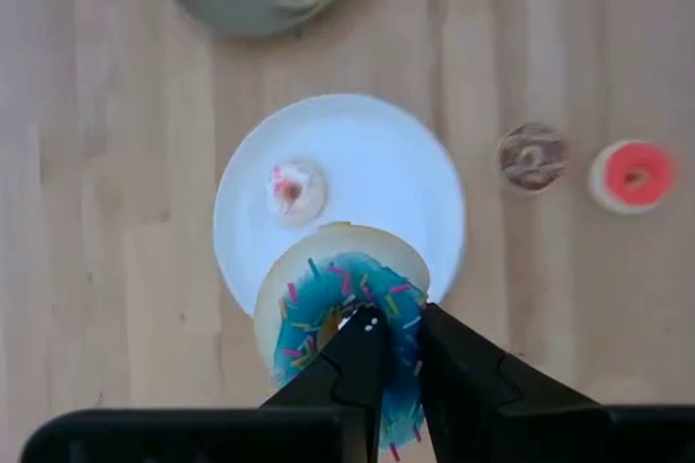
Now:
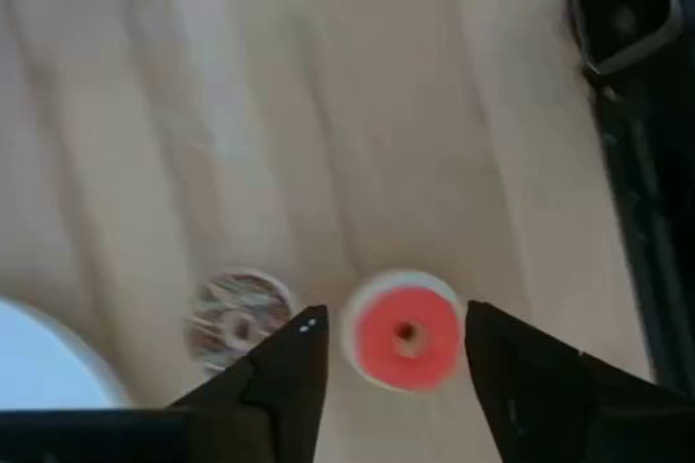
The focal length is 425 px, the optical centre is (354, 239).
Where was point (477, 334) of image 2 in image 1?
on the gripper
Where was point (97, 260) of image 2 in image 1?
[448, 105]
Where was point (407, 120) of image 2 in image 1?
[661, 54]
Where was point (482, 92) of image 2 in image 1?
out of view
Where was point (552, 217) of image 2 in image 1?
out of view
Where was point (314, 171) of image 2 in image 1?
[593, 75]
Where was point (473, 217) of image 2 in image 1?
[690, 119]
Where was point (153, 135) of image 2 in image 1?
[499, 39]
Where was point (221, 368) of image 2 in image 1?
[517, 172]
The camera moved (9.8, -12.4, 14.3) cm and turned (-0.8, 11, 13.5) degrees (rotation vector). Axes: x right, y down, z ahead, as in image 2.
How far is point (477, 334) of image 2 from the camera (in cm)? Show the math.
In image 1: it moves with the camera, so can't triangulate
Depth by eye ~ 9.6 cm
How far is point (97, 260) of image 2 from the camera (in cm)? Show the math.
In image 1: (448, 105)
Lens distortion: small
Without the rotation = (448, 105) rotated by (0.8, -11, -13.5) degrees = (332, 92)
Parallax in x = 332 - 97 = 235 px
Pixels from centre = 332 - 354 = -22 px
Depth = (focal length * move right - pixels from centre * move ahead) / parallax = (425 * 9.8 - (-22) * 14.3) / 235 = (4165 - (-314.6)) / 235 = 4479.6 / 235 = 19.1 cm
